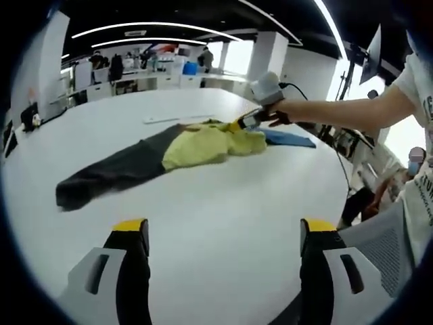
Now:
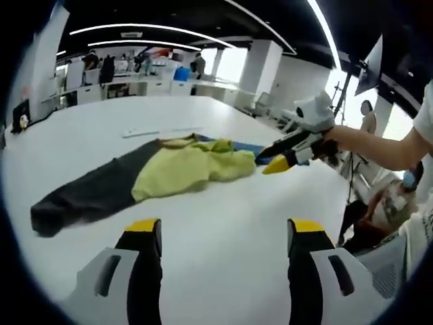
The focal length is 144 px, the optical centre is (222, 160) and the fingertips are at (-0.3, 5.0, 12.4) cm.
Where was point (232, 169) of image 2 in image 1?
[246, 146]
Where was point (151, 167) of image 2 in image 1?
[177, 144]
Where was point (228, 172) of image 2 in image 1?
[243, 148]
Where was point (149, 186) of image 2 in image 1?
[177, 158]
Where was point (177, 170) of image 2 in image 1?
[200, 146]
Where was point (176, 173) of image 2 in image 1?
[200, 148]
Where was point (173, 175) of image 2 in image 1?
[197, 150]
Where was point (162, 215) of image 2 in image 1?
[185, 186]
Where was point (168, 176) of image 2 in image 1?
[193, 150]
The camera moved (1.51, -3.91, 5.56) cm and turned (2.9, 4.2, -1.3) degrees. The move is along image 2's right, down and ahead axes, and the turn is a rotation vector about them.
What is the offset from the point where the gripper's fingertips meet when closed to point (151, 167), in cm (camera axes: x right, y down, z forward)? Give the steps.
Same point in image 1: (177, 144)
Lens distortion: too large to triangulate
Estimated depth ≈ 28.3 cm
Right of the camera ≈ -15.5 cm
Down from the camera ≈ 1.6 cm
From the fingertips = (right, down, depth) - fingertips = (-15.5, 1.6, 28.3) - (-0.3, 5.0, 12.4) = (-15.2, -3.4, 15.9) cm
Between the fingers? no
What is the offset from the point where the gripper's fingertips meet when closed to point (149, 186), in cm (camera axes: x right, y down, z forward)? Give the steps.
Same point in image 1: (177, 158)
Lens distortion: too large to triangulate
Estimated depth ≈ 24.1 cm
Right of the camera ≈ -13.8 cm
Down from the camera ≈ 4.9 cm
From the fingertips = (right, down, depth) - fingertips = (-13.8, 4.9, 24.1) - (-0.3, 5.0, 12.4) = (-13.5, -0.1, 11.7) cm
Between the fingers? no
